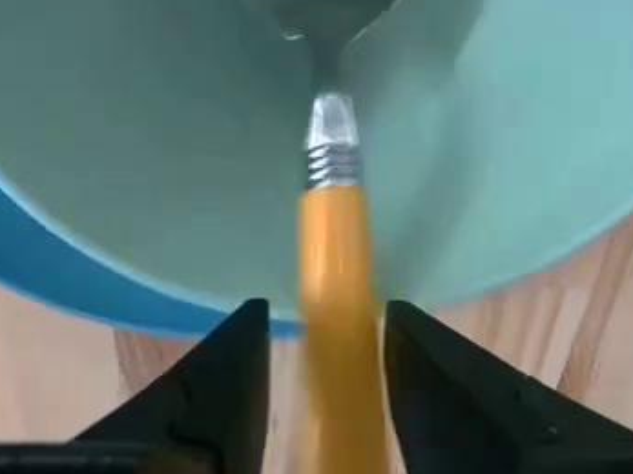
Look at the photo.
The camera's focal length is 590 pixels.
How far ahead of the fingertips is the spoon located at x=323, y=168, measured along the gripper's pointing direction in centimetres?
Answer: 1.6 cm.
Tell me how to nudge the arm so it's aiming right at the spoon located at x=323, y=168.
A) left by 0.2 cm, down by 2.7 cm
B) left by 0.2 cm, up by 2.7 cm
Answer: B
